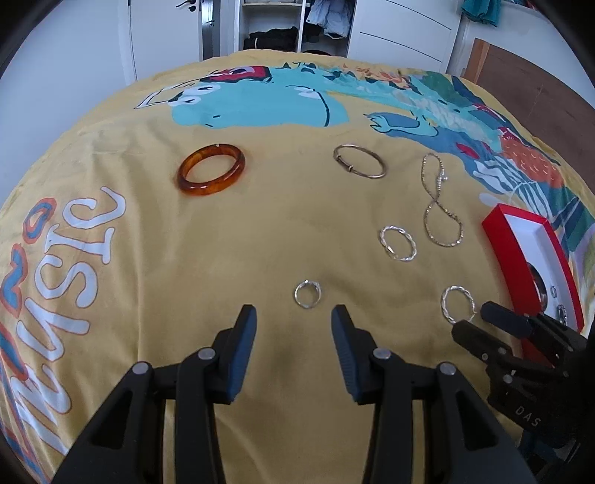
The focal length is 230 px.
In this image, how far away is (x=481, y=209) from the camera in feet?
0.759

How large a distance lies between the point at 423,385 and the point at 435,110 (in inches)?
27.23

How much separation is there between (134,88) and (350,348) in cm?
93.2

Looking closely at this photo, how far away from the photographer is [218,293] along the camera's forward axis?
14.9 centimetres

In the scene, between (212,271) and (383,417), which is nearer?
(383,417)

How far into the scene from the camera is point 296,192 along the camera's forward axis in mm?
212

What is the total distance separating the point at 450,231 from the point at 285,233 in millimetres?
178

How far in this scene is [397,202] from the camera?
8.79 inches

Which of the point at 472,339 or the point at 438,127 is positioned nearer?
the point at 472,339

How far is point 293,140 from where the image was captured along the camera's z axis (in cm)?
25.9

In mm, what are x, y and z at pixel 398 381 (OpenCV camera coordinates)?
(34, 43, 61)

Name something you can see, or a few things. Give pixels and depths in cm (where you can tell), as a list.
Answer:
- yellow printed bedspread (231, 238): 17.8 cm
- red box (498, 238)
- small silver ring (307, 293)

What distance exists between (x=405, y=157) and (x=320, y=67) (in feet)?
1.822

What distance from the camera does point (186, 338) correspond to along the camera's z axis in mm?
128

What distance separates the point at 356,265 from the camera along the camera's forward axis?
175 millimetres

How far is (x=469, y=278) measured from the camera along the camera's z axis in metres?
0.175

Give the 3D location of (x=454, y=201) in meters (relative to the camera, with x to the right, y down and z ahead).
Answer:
(0.203, -0.063, 0.233)

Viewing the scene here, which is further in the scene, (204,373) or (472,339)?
(472,339)
